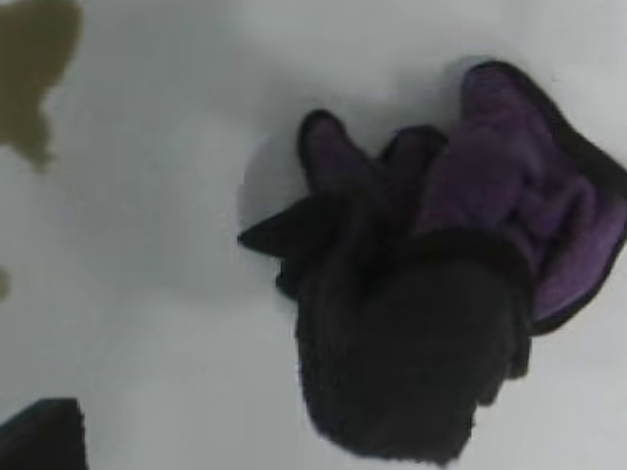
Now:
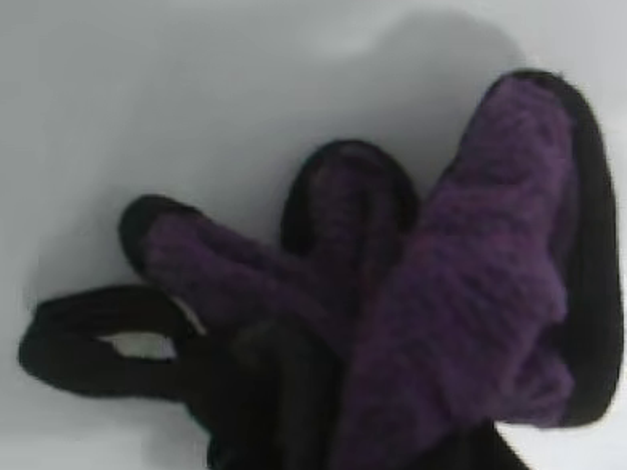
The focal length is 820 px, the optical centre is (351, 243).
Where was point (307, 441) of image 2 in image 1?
on the gripper
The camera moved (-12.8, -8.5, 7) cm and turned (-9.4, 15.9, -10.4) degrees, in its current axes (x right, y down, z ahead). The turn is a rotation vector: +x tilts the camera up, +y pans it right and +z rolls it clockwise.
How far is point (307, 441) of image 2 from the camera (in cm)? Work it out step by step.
In image 1: it moves with the camera, so can't triangulate
Depth by eye ≈ 10.0 cm
